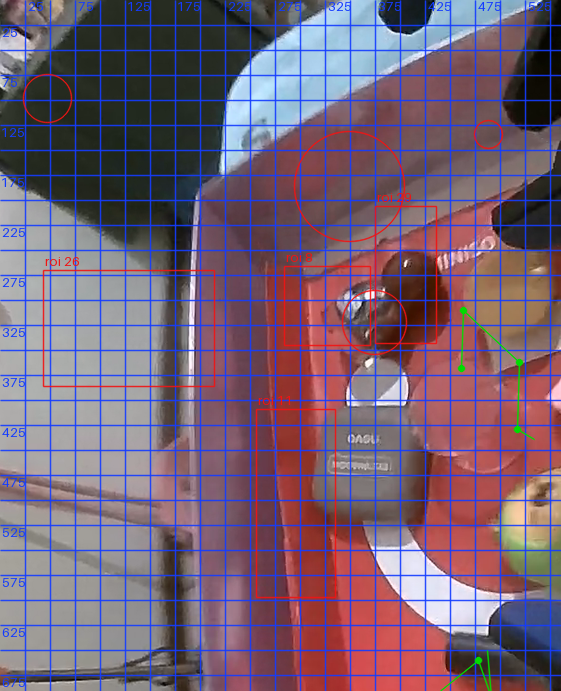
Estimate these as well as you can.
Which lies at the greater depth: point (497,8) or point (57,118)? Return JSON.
{"value": "point (57,118)"}
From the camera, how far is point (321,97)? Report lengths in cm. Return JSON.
{"value_cm": 38.1}
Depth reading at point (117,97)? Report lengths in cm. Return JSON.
{"value_cm": 116.6}
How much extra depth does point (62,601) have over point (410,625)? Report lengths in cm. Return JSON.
{"value_cm": 82.3}
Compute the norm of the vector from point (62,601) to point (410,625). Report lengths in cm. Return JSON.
{"value_cm": 104.5}
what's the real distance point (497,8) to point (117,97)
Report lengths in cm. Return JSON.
{"value_cm": 105.2}
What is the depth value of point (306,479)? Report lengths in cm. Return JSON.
{"value_cm": 25.1}
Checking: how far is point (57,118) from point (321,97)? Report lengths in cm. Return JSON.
{"value_cm": 104.6}
